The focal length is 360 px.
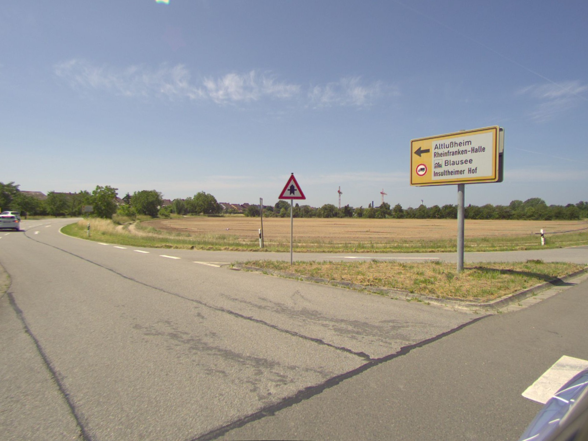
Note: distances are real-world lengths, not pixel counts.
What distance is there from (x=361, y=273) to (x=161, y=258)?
811cm

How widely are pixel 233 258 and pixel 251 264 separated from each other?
122 inches

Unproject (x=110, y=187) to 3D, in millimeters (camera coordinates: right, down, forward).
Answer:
(-33570, -5772, 64465)

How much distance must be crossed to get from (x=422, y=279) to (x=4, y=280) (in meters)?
9.71

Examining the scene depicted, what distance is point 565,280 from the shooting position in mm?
9429

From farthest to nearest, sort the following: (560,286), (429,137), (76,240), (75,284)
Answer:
(76,240), (429,137), (560,286), (75,284)

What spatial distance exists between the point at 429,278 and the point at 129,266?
28.4ft

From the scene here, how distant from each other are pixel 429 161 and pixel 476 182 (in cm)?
185

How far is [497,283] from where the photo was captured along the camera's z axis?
795 cm

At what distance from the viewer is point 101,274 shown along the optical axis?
9539 mm

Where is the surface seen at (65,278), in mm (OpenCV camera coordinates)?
(-5765, 1401, 8854)

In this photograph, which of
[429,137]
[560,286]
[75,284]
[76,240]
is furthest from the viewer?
[76,240]

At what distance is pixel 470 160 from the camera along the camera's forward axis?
931 centimetres

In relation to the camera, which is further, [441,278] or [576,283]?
[576,283]

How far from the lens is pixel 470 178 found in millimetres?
10956

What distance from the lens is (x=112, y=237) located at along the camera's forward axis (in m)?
25.9

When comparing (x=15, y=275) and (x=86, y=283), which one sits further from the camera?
(x=15, y=275)

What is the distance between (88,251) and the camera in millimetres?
15953

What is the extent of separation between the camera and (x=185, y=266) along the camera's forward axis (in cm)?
1148

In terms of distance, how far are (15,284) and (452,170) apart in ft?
35.2

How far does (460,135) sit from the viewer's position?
9404 millimetres

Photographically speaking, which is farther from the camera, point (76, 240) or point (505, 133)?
point (76, 240)

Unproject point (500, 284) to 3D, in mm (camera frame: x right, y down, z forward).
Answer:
(4213, 1259, 7763)
